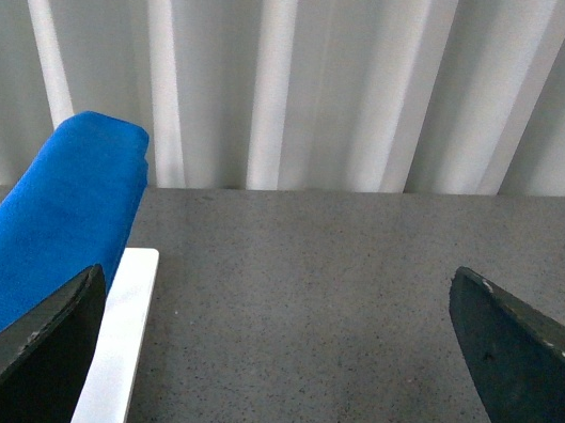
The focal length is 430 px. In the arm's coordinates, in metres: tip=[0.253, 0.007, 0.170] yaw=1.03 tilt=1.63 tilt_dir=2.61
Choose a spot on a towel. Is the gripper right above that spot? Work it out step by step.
Towel: at (33, 253)
Where the gripper would land: below the picture
Gap right in the picture ≈ -0.131 m
Gap up in the picture ≈ 0.136 m
Picture right, in the arm's axes = (cos(yaw), sin(yaw)) = (cos(1.03), sin(1.03)) = (0.515, 0.857)
Picture up, in the arm's axes = (-sin(yaw), cos(yaw)) = (-0.857, 0.515)
Move = gap right × picture right + gap up × picture up = -0.131 × (0.515, 0.857) + 0.136 × (-0.857, 0.515) = (-0.184, -0.042) m
Goal = tip + move = (0.253, 0.007) + (-0.184, -0.042) = (0.069, -0.035) m
Length of the move = √((-0.184)² + (-0.042)²) = 0.189 m
Lined up (within 0.02 m)? 0.189 ≥ 0.02, so no
